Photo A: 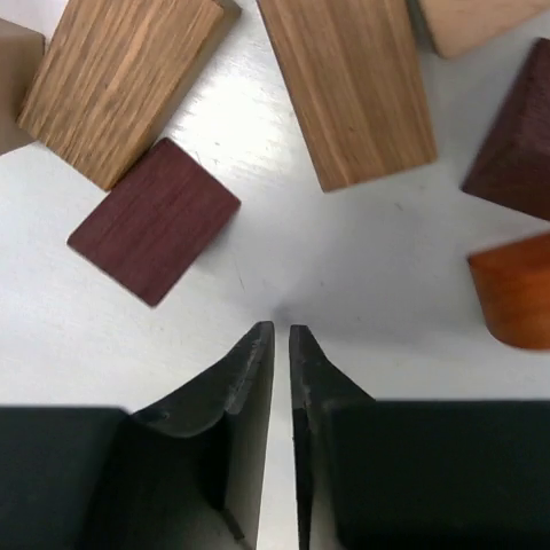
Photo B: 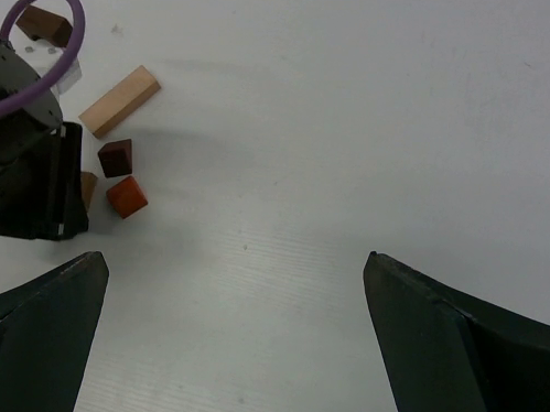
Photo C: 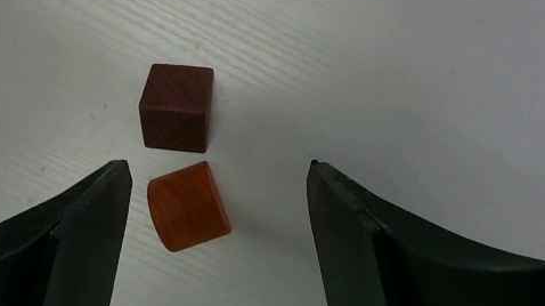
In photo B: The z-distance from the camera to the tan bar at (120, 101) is 18 in.
